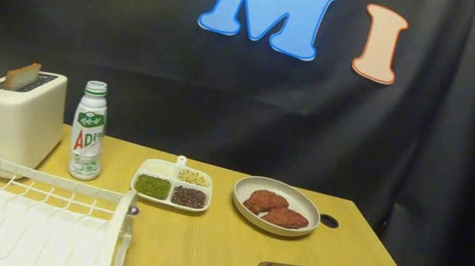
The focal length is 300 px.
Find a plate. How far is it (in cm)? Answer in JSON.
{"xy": [252, 184], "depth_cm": 67.4}
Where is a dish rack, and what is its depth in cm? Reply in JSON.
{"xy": [5, 236], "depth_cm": 27.7}
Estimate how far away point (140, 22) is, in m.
0.645
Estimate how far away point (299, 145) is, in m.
0.886
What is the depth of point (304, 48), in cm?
76.1
